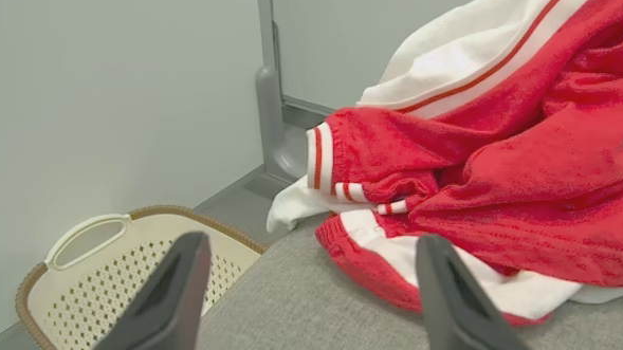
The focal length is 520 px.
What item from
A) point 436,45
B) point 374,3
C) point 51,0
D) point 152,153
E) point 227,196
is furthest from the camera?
point 374,3

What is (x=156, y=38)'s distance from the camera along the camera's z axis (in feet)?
2.098

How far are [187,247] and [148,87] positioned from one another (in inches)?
23.44

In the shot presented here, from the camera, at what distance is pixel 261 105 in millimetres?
829

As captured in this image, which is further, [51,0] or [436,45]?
[51,0]

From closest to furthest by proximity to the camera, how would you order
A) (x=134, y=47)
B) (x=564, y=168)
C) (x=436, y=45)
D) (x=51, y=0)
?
(x=564, y=168)
(x=436, y=45)
(x=51, y=0)
(x=134, y=47)

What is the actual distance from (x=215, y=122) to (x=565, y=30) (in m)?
0.552

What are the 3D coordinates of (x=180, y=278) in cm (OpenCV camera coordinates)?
(-2.3, 1.8, 8.8)

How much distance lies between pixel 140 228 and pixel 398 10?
561 millimetres

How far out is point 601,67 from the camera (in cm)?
27.5

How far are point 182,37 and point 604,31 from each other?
1.692 feet

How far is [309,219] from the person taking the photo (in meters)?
0.330

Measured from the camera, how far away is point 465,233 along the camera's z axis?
9.94 inches

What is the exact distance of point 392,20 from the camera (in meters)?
0.921

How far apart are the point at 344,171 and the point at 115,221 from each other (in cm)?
45.5

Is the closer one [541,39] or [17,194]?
[541,39]

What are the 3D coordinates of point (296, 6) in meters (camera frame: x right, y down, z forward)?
(-0.030, -0.319, 1.018)

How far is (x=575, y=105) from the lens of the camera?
0.272m

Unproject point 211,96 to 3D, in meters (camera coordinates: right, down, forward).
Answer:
(-0.144, -0.111, 0.743)

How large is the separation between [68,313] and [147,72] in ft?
1.016

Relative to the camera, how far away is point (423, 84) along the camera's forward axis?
0.968ft

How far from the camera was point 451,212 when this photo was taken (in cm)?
26.3

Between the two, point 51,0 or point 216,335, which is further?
point 51,0
